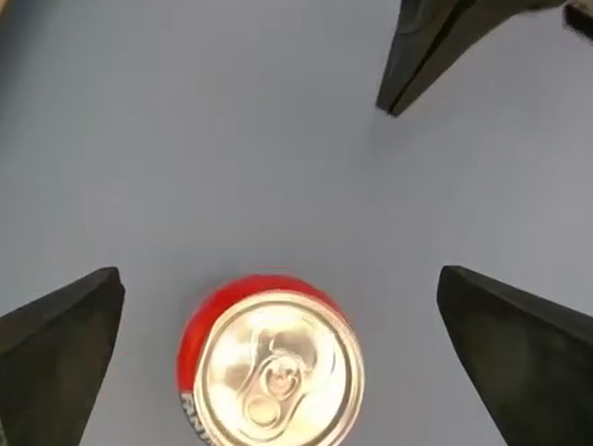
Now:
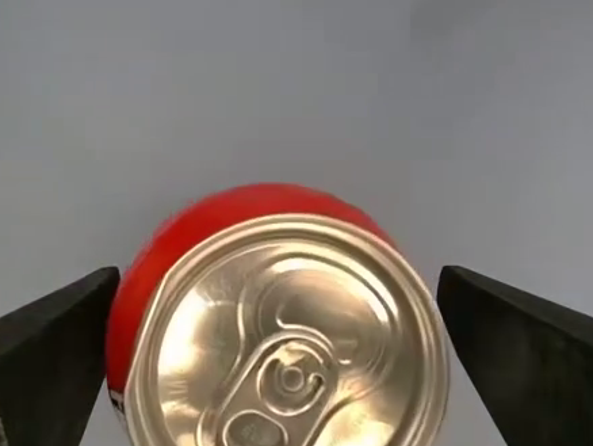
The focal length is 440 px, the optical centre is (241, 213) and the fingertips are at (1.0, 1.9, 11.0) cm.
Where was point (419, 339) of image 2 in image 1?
[349, 363]
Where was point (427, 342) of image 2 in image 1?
[353, 365]
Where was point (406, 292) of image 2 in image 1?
[342, 337]
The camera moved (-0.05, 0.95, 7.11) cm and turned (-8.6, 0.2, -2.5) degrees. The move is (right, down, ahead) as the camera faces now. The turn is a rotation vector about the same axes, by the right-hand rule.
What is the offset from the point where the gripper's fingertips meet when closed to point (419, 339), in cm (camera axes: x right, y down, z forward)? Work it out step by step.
In image 1: (349, 363)
Lens distortion: small
With the camera's turn undone = (349, 363) rotated by (8.6, -0.2, 2.5) degrees = (338, 297)
Shift in x = 338 − 419 = -81 px
Pixels from centre = 338 − 241 = 97 px
Depth = (focal length × move right − pixels from centre × move ahead) ÷ shift = (440 × (-0.05) − 97 × 7.11) ÷ (-81) = (-22 − 689.67) ÷ (-81) = -711.67 ÷ (-81) = 8.8 cm
Right of the camera = (x − centre x) × depth ÷ focal length = (419 − 241) × 8.8 ÷ 440 = 3.6 cm
Down from the camera = (y − centre y) × depth ÷ focal length = (339 − 213) × 8.8 ÷ 440 = 2.5 cm
Offset = (right, down, depth) − fingertips = (3.6, 2.5, 8.8) − (1.0, 1.9, 11.0) = (2.6, 0.6, -2.2) cm
Between the fingers? maybe
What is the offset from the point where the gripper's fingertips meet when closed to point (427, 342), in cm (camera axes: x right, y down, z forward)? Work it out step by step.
In image 1: (353, 365)
Lens distortion: small
With the camera's turn undone = (353, 365) rotated by (8.6, -0.2, 2.5) degrees = (342, 299)
Shift in x = 342 − 427 = -85 px
Pixels from centre = 342 − 241 = 101 px
Depth = (focal length × move right − pixels from centre × move ahead) ÷ shift = (440 × (-0.05) − 101 × 7.11) ÷ (-85) = (-22 − 718.11) ÷ (-85) = -740.11 ÷ (-85) = 8.7 cm
Right of the camera = (x − centre x) × depth ÷ focal length = (427 − 241) × 8.7 ÷ 440 = 3.7 cm
Down from the camera = (y − centre y) × depth ÷ focal length = (342 − 213) × 8.7 ÷ 440 = 2.6 cm
Offset = (right, down, depth) − fingertips = (3.7, 2.6, 8.7) − (1.0, 1.9, 11.0) = (2.7, 0.7, -2.3) cm
Between the fingers? maybe
